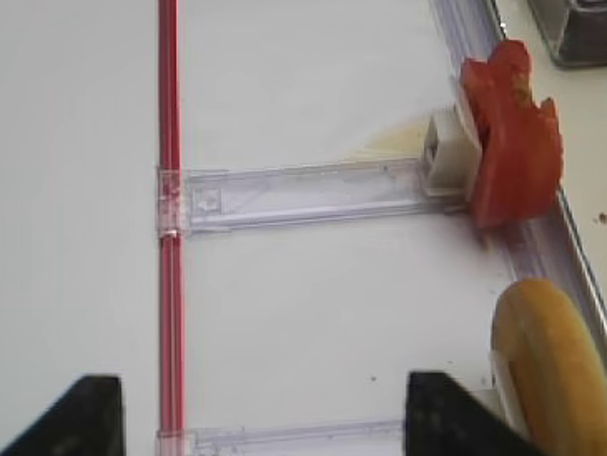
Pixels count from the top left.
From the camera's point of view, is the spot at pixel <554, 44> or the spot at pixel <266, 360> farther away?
the spot at pixel <554, 44>
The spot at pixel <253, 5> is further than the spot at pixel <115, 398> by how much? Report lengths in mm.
approx. 382 millimeters
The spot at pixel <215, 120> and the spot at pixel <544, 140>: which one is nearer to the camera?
the spot at pixel <544, 140>
